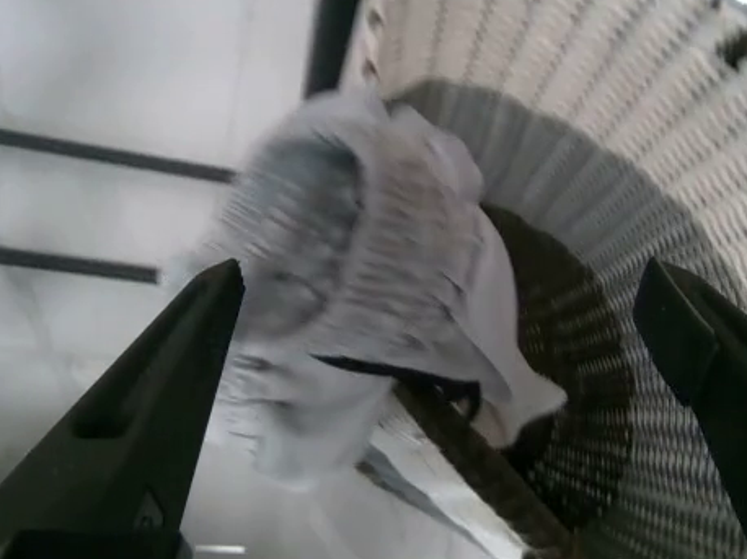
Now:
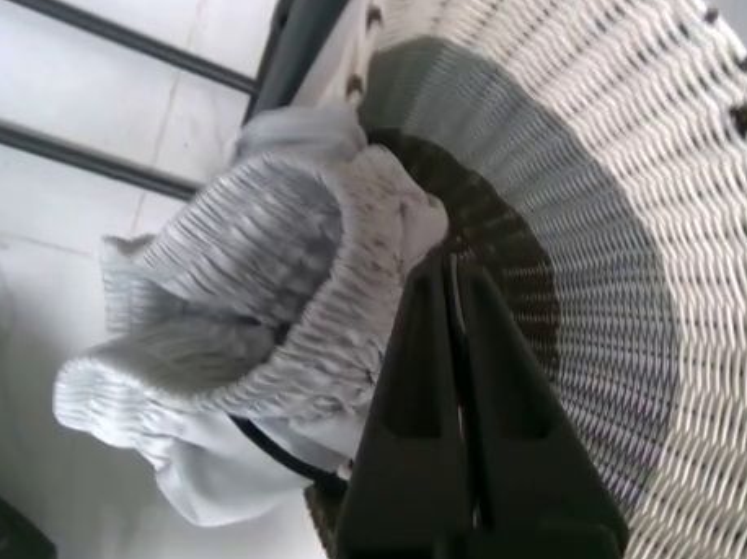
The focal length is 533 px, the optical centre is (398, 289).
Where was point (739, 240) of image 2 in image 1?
out of view
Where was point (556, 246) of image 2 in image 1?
[597, 255]
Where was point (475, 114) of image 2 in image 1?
[487, 145]
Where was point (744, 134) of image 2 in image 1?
[737, 67]
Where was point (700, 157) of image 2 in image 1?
[704, 107]
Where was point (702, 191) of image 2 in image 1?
[718, 140]
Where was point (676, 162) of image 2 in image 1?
[683, 122]
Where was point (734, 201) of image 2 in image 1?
out of view
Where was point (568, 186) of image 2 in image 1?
[591, 188]
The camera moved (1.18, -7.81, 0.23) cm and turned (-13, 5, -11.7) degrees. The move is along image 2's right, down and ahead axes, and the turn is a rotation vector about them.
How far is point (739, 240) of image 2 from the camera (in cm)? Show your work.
Match in image 1: out of view, so can't triangulate
Depth by eye: about 36.6 cm
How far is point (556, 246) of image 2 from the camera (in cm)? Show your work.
Match in image 1: (597, 255)
Lens distortion: small
With the camera's turn undone = (597, 255) rotated by (13, -5, 11.7) degrees = (566, 171)
Parallax in y = 171 - 246 = -75 px
Pixels from centre = 171 - 289 = -118 px
Depth = (focal length * move down - pixels from centre * move ahead) / parallax = (533 * (-7.81) - (-118) * 0.23) / (-75) = (-4162.73 - (-27.14)) / (-75) = -4135.59 / (-75) = 55.1 cm
